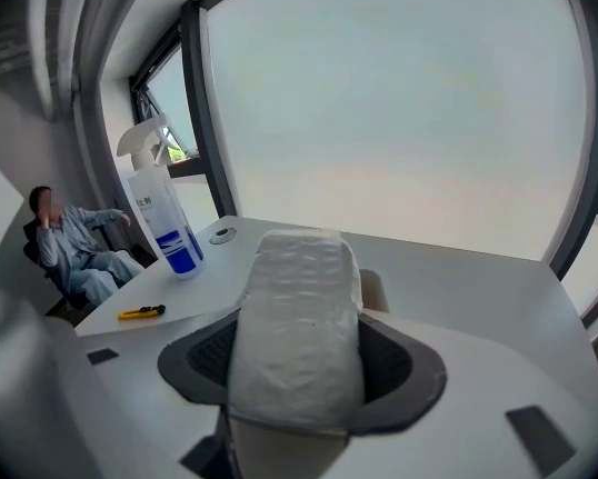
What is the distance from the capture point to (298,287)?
0.251 ft

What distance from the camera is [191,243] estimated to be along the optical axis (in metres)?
0.247

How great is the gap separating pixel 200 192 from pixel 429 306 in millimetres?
1191

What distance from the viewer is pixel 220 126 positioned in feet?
2.234

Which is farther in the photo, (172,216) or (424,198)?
(424,198)

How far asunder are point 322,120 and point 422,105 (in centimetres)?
33.2

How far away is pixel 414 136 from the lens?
1.340 ft

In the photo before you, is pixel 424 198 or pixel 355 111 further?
pixel 424 198

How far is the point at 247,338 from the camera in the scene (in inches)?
2.67

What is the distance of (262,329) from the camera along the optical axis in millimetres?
69

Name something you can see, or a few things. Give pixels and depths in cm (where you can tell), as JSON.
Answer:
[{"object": "container", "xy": [374, 289]}, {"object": "white crinkled packet", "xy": [297, 322], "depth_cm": 6.9}]

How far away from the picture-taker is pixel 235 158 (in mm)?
765

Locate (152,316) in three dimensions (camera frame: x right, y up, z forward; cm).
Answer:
(-21.1, -11.4, 18.8)

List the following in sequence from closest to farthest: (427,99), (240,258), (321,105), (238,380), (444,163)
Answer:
(238,380) → (240,258) → (427,99) → (444,163) → (321,105)

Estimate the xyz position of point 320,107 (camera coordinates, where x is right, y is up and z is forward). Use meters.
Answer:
(0.075, 0.456, 0.481)

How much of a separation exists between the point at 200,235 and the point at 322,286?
1.320 ft

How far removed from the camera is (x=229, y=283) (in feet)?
0.778

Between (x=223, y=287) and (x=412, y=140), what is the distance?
631 mm
